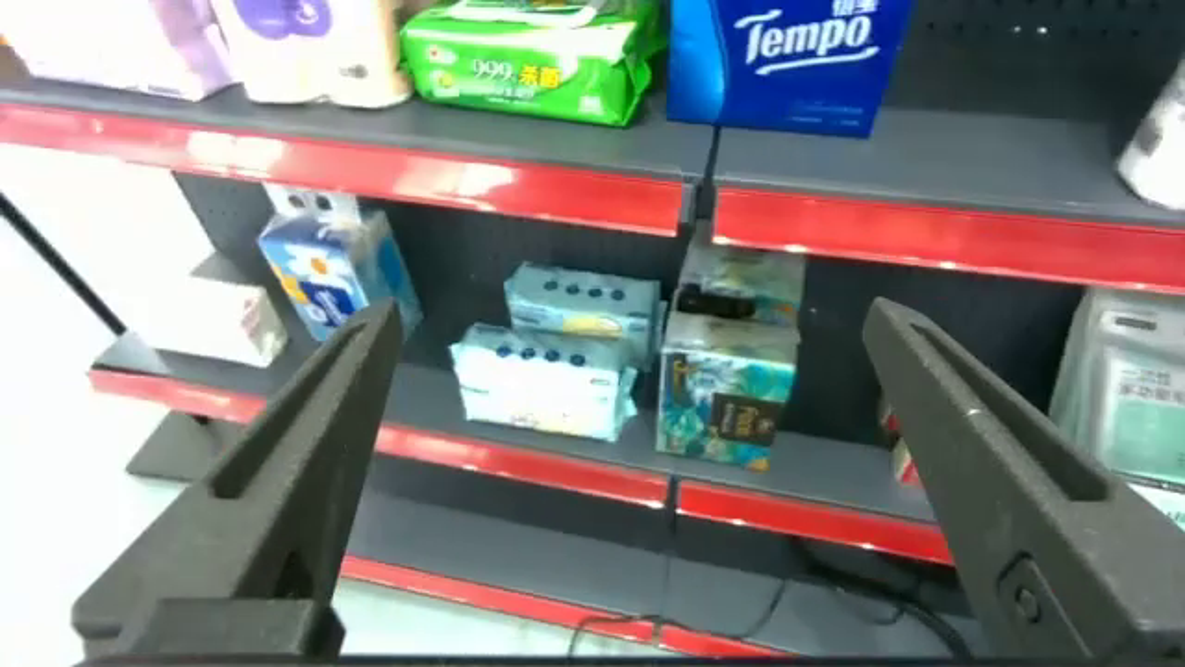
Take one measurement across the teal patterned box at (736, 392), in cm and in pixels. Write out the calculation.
Physical size: about 12.6 cm
Endpoints: (662, 384), (787, 399)
Size in pixels = sqrt((787 - 662)^2 + (399 - 384)^2) = 126 px
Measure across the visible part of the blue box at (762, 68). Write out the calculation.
Physical size: about 15.5 cm
Endpoints: (669, 68), (891, 68)
Size in pixels = 891 - 669 = 222 px
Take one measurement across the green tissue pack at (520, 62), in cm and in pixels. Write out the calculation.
Physical size: about 19.3 cm
Endpoints: (408, 62), (647, 62)
Size in pixels = 647 - 408 = 239 px
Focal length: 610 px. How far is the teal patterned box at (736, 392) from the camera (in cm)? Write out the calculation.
Distance = focal length * physical size / size in pixels = 610 * 12.6 / 126 = 61.0 cm
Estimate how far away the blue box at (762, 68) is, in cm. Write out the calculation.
Distance = focal length * physical size / size in pixels = 610 * 15.5 / 222 = 42.6 cm
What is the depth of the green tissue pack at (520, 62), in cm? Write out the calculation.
Distance = focal length * physical size / size in pixels = 610 * 19.3 / 239 = 49.3 cm
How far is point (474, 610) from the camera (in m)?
1.06
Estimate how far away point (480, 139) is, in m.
0.46
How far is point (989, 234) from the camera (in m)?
0.40
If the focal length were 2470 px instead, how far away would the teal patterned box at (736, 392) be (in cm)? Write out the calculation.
Distance = focal length * physical size / size in pixels = 2470 * 12.6 / 126 = 247.0 cm
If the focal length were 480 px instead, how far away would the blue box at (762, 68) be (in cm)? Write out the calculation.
Distance = focal length * physical size / size in pixels = 480 * 15.5 / 222 = 33.5 cm
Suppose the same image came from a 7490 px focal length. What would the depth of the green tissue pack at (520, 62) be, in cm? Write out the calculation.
Distance = focal length * physical size / size in pixels = 7490 * 19.3 / 239 = 604.8 cm
